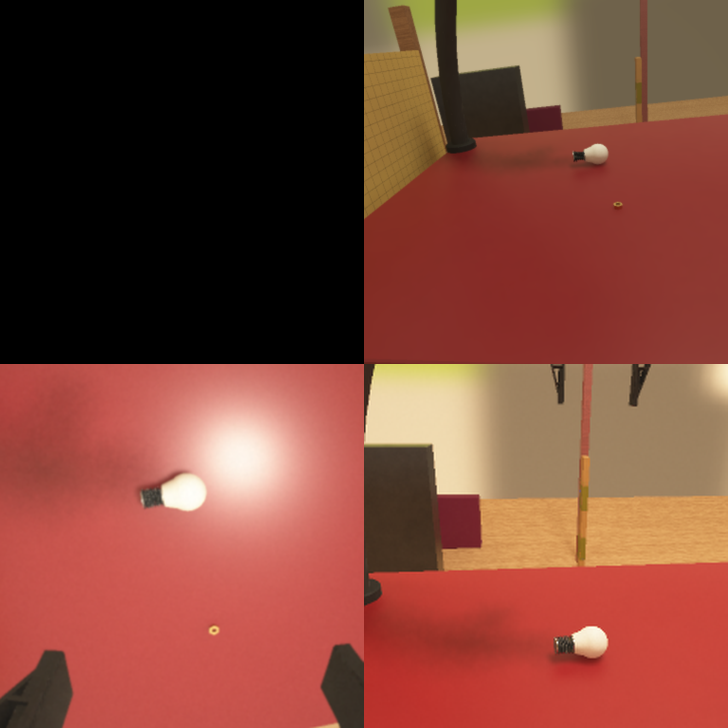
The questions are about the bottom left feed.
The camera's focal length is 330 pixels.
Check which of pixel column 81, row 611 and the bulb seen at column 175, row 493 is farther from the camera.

Pixel column 81, row 611.

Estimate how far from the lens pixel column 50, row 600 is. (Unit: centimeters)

46.1 centimeters.

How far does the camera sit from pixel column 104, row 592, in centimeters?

46.0 centimeters.

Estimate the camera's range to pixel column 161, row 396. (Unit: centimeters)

37.8 centimeters.

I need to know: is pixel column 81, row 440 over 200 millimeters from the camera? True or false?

True.

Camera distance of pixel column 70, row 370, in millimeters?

361 millimeters.

